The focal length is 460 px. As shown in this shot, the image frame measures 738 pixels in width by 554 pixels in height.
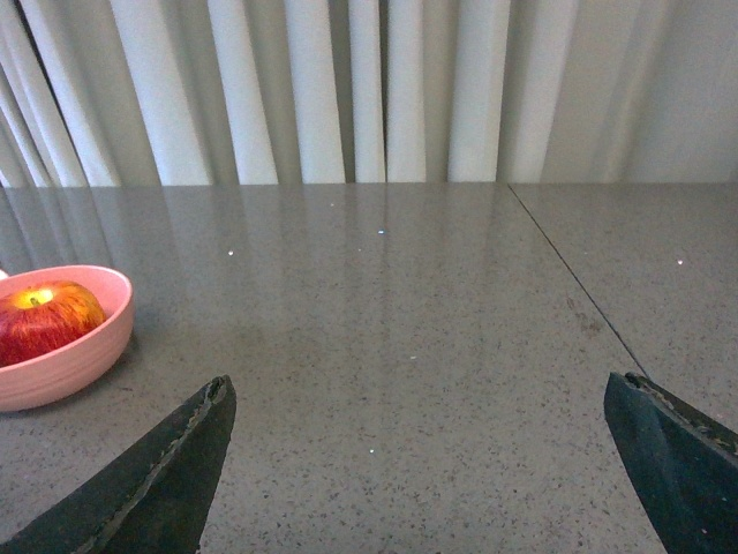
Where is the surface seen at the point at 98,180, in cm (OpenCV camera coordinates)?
(-43.4, -16.3, 73.0)

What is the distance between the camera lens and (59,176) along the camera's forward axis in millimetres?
726

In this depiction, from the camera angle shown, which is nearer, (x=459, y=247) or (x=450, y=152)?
(x=459, y=247)

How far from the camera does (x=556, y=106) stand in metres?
0.68

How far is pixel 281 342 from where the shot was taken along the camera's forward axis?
37.0 cm

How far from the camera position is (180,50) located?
0.64m

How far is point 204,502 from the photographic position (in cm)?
8.5

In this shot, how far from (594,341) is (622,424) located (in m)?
0.30

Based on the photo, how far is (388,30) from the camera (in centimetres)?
61.2

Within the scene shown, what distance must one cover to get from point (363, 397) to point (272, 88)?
0.53 m

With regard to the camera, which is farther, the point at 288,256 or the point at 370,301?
the point at 288,256

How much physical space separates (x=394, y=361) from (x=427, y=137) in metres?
0.45

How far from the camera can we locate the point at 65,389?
290 mm

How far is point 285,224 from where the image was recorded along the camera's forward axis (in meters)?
0.58

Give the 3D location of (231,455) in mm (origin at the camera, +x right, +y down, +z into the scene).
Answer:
(-83, 104, 274)

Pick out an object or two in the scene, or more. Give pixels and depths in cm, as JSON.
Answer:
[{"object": "bowl", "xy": [69, 359], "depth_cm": 27.7}]

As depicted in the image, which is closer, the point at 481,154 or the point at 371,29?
the point at 371,29

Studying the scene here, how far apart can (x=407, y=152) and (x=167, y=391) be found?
0.50 m
